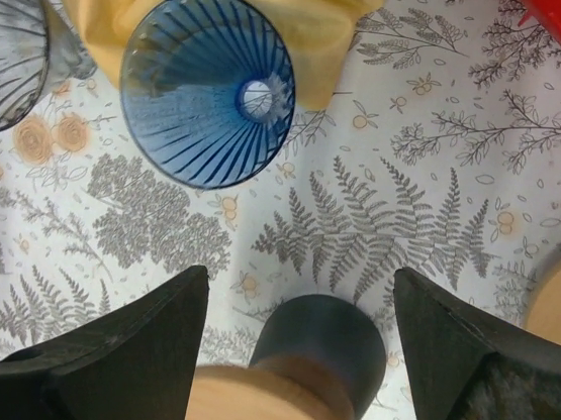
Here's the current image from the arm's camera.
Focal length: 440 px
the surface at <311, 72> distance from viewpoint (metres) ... 0.23
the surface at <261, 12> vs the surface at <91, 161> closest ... surface at <261, 12>
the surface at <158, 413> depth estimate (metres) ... 0.10
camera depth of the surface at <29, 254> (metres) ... 0.39
